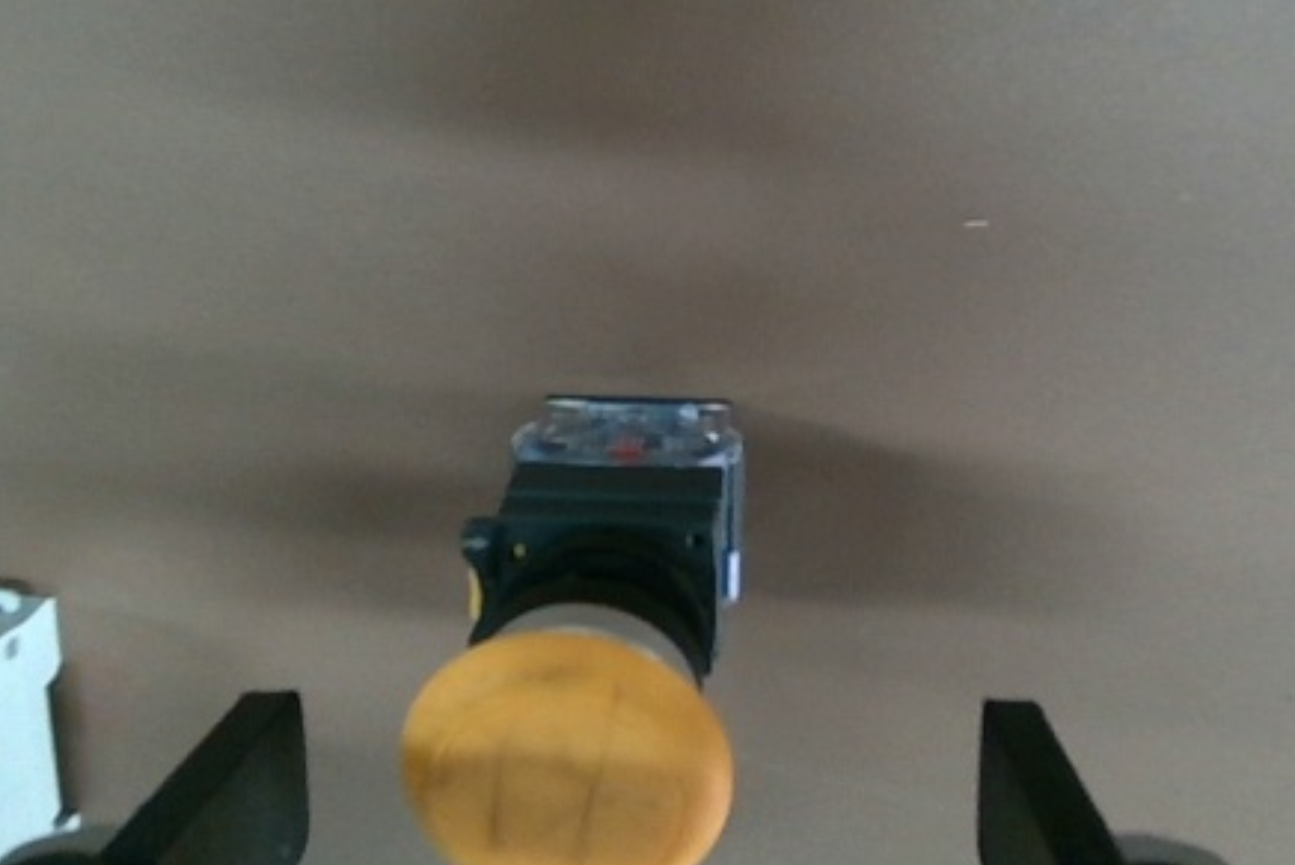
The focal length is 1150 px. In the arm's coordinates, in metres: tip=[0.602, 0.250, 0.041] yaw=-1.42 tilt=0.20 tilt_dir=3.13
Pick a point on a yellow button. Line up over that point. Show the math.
Yellow button: at (568, 768)
Spot straight below the gripper: (653, 729)
Gap right in the picture ≈ -0.006 m
Gap up in the picture ≈ 0.018 m (measured parallel to the ground, though from here the point appears below the landing spot)
Picture right, in the arm's axes = (cos(yaw), sin(yaw)) = (cos(-1.42), sin(-1.42)) = (0.150, -0.989)
Picture up, in the arm's axes = (-sin(yaw), cos(yaw)) = (0.989, 0.150)
Move = gap right · picture right + gap up · picture up = -0.006 · (0.150, -0.989) + 0.018 · (0.989, 0.150) = (0.017, 0.009) m
Target = tip + move = (0.602, 0.250) + (0.017, 0.009) = (0.619, 0.259) m
Distance to move = √(0.017² + 0.009²) = 0.019 m
Lined up to begin with (within 0.02 m)? 0.019 < 0.02, so yes
